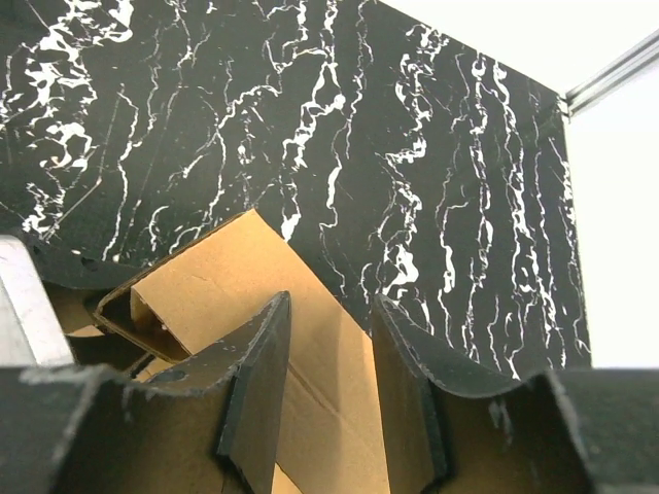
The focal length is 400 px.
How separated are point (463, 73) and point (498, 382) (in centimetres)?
55.7

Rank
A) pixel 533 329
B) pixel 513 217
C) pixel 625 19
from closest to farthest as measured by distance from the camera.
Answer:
pixel 533 329 → pixel 513 217 → pixel 625 19

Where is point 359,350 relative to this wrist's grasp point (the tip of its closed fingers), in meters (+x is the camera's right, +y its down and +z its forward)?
(0.013, 0.024, 0.026)

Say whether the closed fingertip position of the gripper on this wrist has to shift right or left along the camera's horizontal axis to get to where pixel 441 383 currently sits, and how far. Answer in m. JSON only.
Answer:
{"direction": "right", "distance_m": 0.020}

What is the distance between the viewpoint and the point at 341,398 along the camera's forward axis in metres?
0.160

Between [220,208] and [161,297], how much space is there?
0.214 m

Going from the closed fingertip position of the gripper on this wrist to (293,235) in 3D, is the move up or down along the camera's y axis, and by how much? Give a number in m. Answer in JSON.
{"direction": "up", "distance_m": 0.034}

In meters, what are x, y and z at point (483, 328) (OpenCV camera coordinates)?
(0.157, 0.081, 0.421)

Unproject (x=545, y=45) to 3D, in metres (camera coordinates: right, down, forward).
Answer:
(0.314, -0.305, 0.591)

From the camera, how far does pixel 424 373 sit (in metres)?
0.076

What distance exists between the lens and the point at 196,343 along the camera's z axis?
5.43 inches

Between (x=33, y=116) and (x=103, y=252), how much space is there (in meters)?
0.122

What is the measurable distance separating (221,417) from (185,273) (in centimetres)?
9.8

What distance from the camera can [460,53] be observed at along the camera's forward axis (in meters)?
0.551

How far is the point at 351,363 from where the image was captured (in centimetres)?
17.0

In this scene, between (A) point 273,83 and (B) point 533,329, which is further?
(B) point 533,329

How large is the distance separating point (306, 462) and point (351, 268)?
0.242 metres

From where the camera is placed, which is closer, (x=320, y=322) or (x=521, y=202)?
(x=320, y=322)

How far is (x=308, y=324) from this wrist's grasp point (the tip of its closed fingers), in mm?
21

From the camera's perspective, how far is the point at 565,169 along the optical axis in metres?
0.565

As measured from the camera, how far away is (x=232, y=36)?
1.338ft

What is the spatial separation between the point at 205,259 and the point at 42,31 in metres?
0.324

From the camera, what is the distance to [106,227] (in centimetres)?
30.8

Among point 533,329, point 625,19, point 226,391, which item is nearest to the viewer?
point 226,391

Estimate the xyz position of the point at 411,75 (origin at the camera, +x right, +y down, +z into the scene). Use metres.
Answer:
(0.096, -0.217, 0.496)

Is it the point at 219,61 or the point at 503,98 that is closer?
the point at 219,61

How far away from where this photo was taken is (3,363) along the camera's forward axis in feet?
0.254
